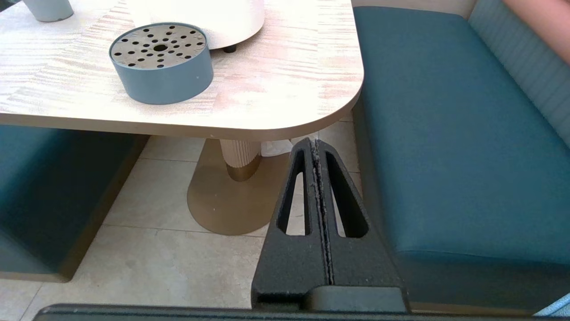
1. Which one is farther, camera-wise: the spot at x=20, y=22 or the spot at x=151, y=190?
The spot at x=151, y=190.
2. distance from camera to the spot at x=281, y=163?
126.4 cm.
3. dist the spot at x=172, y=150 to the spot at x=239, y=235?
53.8 cm.
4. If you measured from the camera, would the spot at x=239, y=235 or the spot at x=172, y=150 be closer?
The spot at x=239, y=235.
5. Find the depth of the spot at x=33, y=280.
93.6 cm.
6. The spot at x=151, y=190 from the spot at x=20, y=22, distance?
75.9 cm.
